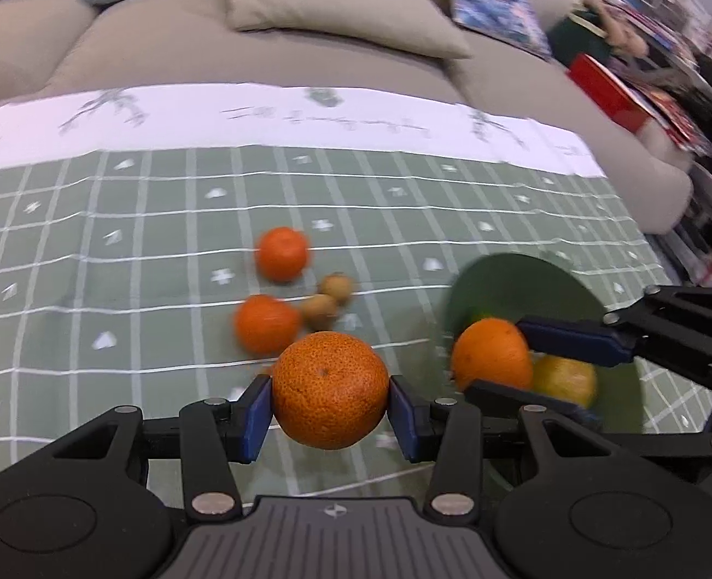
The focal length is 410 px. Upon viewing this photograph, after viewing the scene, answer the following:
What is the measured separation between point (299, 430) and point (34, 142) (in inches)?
17.71

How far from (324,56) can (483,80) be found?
1.110ft

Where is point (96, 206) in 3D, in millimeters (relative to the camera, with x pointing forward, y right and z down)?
(308, -232, -75)

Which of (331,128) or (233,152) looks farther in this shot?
(331,128)

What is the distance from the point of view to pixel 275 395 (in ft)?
0.45

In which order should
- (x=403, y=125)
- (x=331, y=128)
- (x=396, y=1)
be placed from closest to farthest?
(x=331, y=128) < (x=403, y=125) < (x=396, y=1)

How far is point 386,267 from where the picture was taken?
356 millimetres

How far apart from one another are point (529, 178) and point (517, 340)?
1.460ft

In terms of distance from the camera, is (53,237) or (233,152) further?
(233,152)

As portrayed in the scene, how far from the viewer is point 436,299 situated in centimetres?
35.2

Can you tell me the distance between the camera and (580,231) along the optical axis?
493 millimetres

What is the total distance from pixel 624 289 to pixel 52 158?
69.6cm

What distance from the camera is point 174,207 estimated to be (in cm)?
33.1

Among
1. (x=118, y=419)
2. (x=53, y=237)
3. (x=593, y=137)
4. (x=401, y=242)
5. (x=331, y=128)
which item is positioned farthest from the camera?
(x=593, y=137)

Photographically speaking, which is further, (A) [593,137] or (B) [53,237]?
(A) [593,137]

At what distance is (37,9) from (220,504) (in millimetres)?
865

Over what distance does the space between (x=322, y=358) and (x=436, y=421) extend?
0.156 feet

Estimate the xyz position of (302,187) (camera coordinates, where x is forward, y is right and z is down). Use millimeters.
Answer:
(387, -52, -99)

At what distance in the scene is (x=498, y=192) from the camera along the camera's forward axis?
48.2cm

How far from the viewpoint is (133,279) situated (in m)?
0.28

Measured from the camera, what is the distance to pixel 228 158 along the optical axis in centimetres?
38.5

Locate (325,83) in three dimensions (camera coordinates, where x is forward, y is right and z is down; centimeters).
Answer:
(53.2, -4.2, -29.5)

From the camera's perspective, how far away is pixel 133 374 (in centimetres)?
24.2
